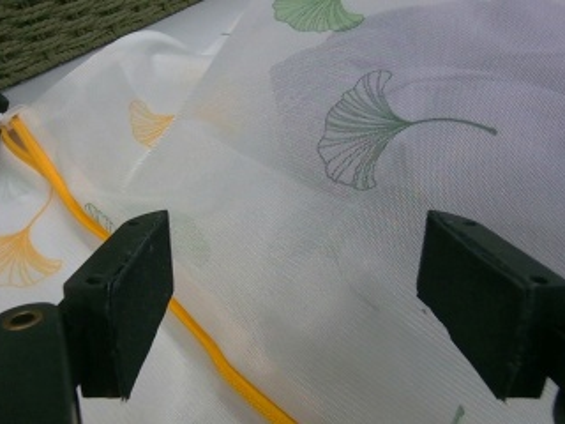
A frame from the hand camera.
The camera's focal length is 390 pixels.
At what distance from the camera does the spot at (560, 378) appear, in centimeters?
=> 7.1
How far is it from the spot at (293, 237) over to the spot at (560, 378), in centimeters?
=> 10.7
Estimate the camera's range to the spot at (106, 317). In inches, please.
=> 2.4
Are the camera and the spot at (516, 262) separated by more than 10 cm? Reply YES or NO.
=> NO
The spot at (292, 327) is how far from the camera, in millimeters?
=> 154
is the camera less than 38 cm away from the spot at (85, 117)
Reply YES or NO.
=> YES
